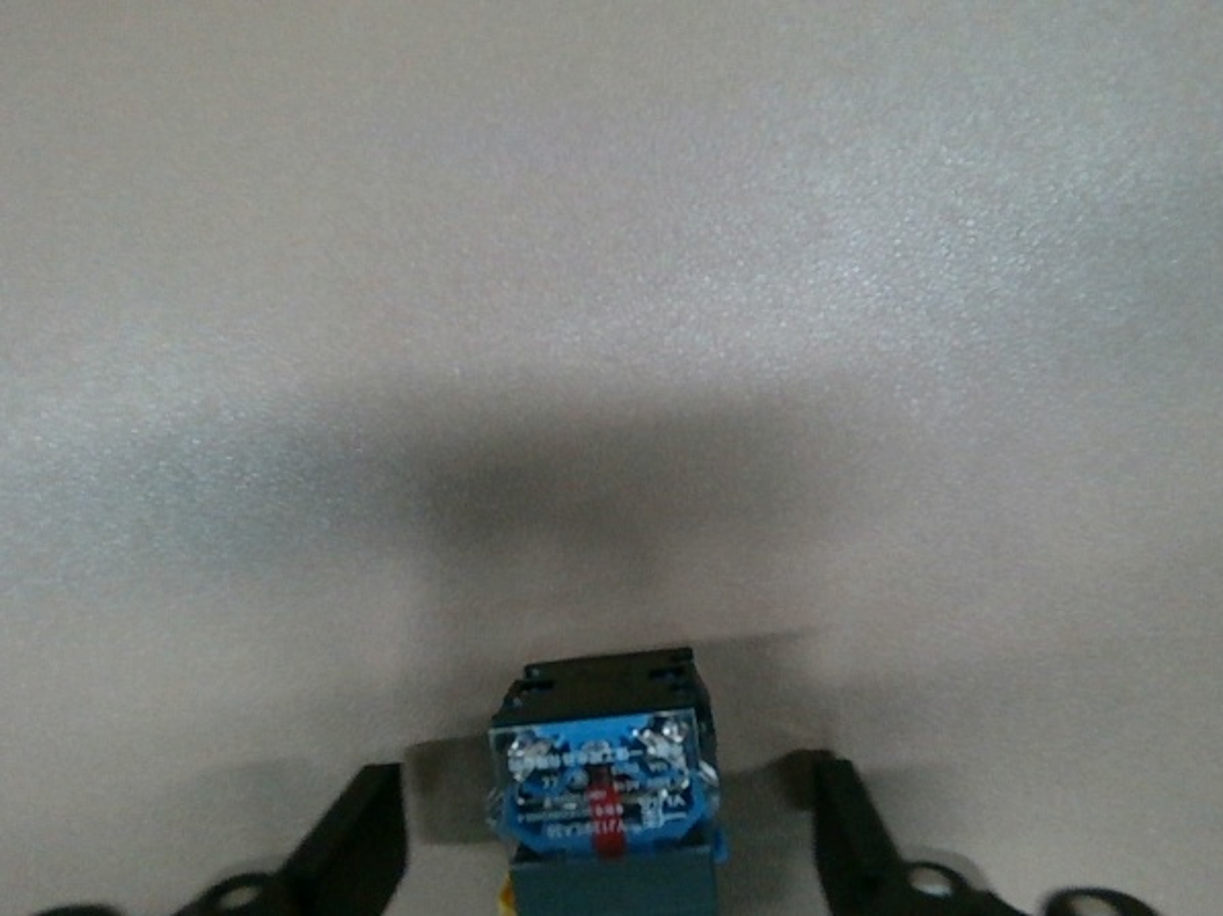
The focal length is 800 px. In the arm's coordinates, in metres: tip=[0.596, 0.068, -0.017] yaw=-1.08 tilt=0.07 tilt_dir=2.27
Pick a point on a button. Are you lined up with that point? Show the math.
Button: pixel (605, 808)
Where the gripper would land: (607, 783)
Error right in the image ≈ 0.004 m
Error up in the image ≈ 0.015 m (measured parallel to the ground, though from here the point appears below the landing spot)
Image right, in the arm's axes = (cos(yaw), sin(yaw)) = (cos(-1.08), sin(-1.08)) = (0.471, -0.882)
Image up, in the arm's axes = (-sin(yaw), cos(yaw)) = (0.882, 0.471)
Move = error right × image right + error up × image up = 0.004 × (0.471, -0.882) + 0.015 × (0.882, 0.471) = (0.015, 0.004) m
New position = tip + move = (0.596, 0.068) + (0.015, 0.004) = (0.611, 0.072) m
Length of the move = √(0.015² + 0.004²) = 0.016 m
Lined up (within 0.02 m)? 0.016 < 0.02, so yes
